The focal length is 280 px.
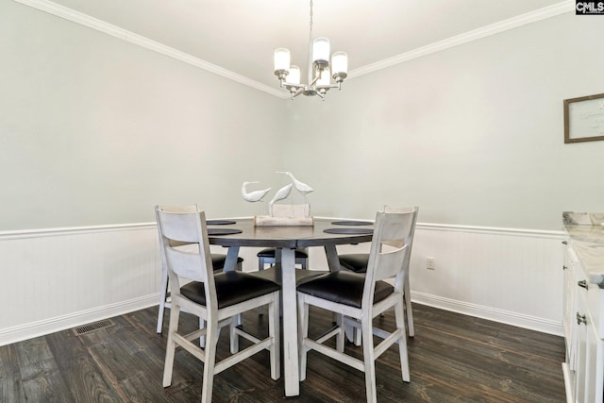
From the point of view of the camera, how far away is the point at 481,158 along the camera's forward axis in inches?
97.1

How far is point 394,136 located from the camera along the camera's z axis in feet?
9.76

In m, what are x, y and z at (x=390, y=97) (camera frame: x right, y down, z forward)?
(0.94, -1.11, 3.01)

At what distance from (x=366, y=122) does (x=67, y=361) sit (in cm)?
321

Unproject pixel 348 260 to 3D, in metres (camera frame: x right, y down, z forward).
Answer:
(0.37, 0.47, 2.22)

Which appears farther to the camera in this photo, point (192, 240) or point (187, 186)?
point (187, 186)

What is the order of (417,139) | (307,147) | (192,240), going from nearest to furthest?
(192,240), (417,139), (307,147)

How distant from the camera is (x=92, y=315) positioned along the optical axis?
234 centimetres

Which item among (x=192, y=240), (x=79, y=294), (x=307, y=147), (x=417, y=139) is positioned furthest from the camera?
(x=307, y=147)

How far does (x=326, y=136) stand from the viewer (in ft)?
11.6

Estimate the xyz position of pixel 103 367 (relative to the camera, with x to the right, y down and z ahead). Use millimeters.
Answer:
(-1182, 988, 1680)

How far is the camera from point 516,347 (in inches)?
76.0

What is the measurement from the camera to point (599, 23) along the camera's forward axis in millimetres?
2016

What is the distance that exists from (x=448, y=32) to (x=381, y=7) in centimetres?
77

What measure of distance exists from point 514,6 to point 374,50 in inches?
44.3

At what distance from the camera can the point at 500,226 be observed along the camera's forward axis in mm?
2373

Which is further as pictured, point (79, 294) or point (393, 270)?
point (79, 294)

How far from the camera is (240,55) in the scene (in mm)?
2945

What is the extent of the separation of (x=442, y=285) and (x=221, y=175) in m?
2.60

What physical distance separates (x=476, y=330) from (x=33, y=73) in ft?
12.7

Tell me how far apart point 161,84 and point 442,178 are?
113 inches

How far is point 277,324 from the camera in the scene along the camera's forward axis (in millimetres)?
1562

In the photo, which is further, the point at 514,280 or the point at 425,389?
the point at 514,280
